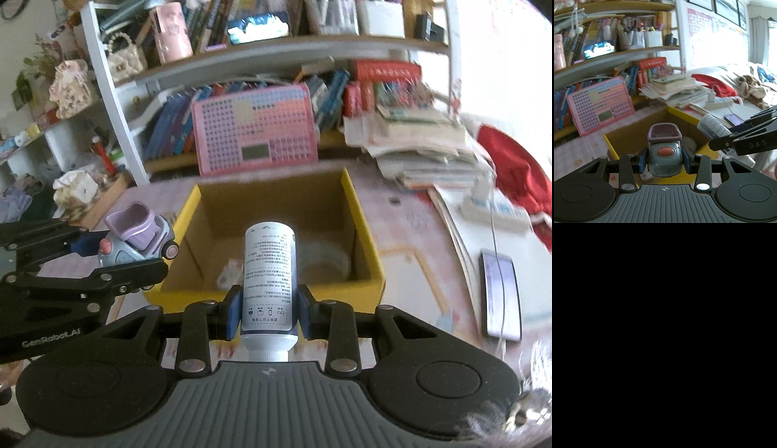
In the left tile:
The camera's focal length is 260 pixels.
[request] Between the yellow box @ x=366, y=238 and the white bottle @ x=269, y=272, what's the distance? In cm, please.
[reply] I get 16.3 cm.
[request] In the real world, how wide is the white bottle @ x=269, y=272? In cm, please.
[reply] Around 2.8 cm, I'd say.
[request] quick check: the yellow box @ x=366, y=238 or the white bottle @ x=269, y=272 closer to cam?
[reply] The white bottle is the nearer one.
